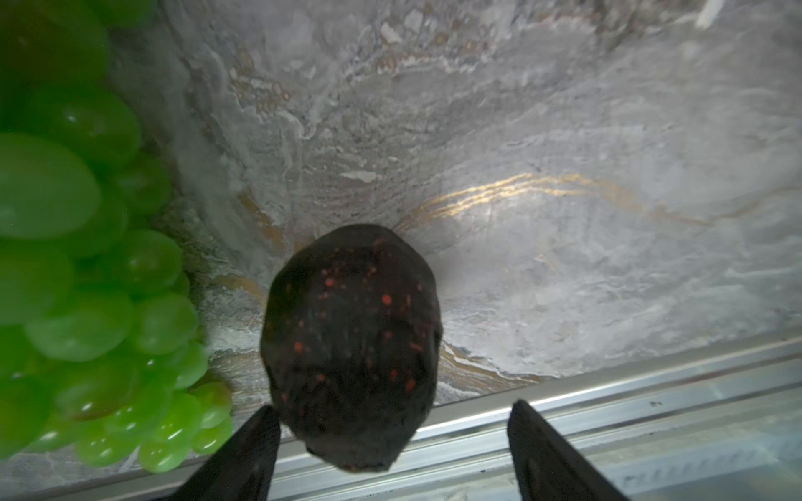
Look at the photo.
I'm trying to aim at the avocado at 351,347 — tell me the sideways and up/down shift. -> left by 0.3 inches, up by 1.7 inches
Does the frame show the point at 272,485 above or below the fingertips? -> below
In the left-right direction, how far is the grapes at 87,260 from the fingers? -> left by 3.0 inches
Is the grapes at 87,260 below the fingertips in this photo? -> no
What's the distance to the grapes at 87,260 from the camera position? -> about 2.8 inches
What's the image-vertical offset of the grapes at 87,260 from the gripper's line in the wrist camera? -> up by 2.2 inches
